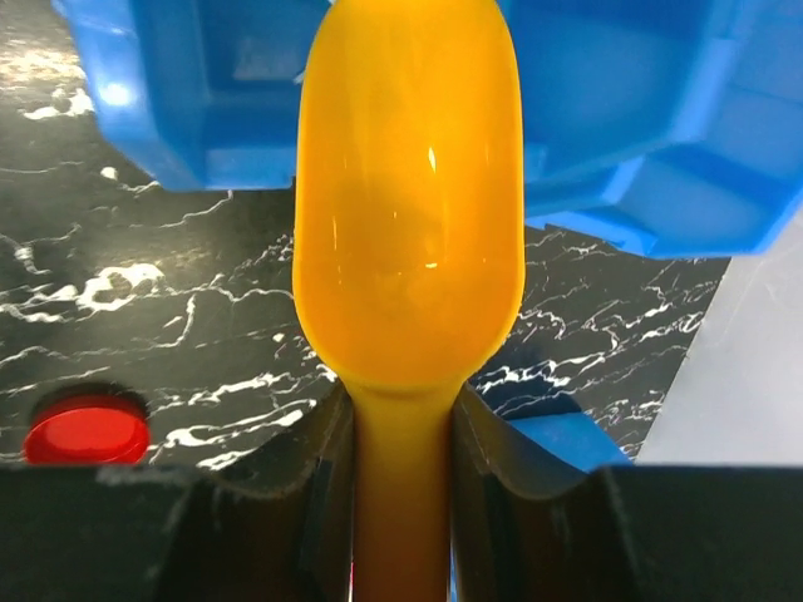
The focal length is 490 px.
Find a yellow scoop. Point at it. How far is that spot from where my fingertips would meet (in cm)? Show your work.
Where the fingertips would meet: pixel (400, 370), depth ≈ 14.9 cm
Yellow scoop: pixel (408, 269), depth ≈ 11.3 cm
Forward = object depth − fingertip depth = 11.3 − 14.9 = -3.6 cm
Right of the fingertips ≈ 0.2 cm
Down from the fingertips ≈ -2.8 cm
Straight-line distance = √(forward² + right² + down²) = √((-3.6)² + 0.2² + (-2.8)²) = 4.6 cm
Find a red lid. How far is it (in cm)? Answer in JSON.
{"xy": [84, 429], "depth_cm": 29.6}
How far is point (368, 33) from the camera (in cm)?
11.4
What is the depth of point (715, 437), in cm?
55.8
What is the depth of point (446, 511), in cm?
11.6
